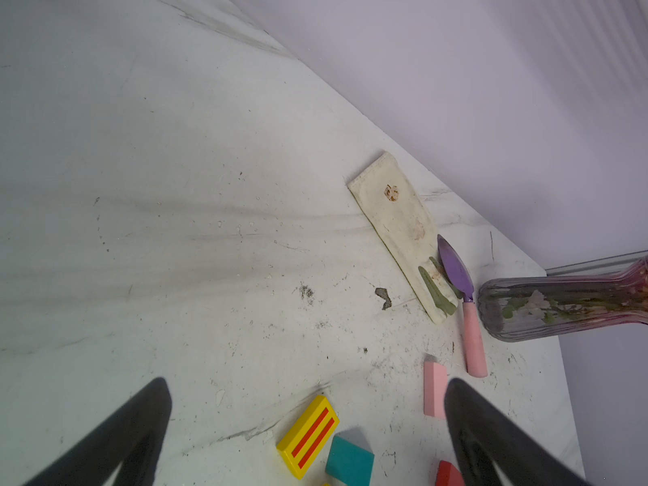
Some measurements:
> Cutting a taut straight cable from the camera to each object, which object, the striped block seen at x=305, y=439 or the thick pink handle, gets the longer cable?
The thick pink handle
> Should a gripper that must stay clear of the thick pink handle avoid moving right from the green block seen at x=351, y=461, as seen by the camera?
Yes
> Ranking the objects by how close they appear to the image's bottom edge, closest first, does the striped block seen at x=305, y=439 rank above the thick pink handle?
Yes
> By the rule that equal-sized things look smaller with distance, which of two equal-sized objects at these positions would seem smallest, the striped block seen at x=305, y=439 or the thick pink handle?
The thick pink handle
> In standard image pixel coordinates, would the check x(the striped block seen at x=305, y=439) > x(the thick pink handle) pass?
No
> In a copy of this image mirrored top-to-bottom, is the pink block seen at x=435, y=371 to the right or left of the striped block seen at x=305, y=439?
Right
